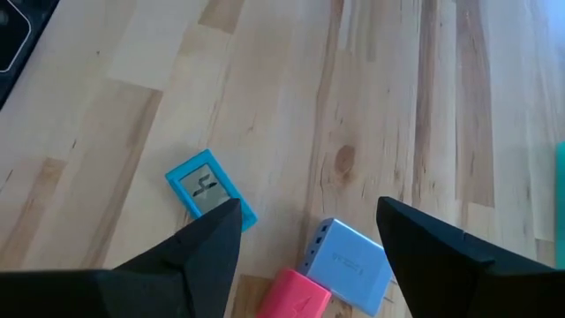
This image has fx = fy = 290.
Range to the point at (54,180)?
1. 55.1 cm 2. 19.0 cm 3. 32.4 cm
2
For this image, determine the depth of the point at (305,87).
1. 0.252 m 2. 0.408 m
1
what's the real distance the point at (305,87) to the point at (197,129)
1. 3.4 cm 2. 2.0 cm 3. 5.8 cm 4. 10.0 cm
4
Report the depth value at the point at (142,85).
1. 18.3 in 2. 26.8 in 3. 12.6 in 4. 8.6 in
4
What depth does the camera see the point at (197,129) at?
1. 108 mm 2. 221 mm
2
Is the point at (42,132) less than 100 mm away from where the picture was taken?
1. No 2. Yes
1
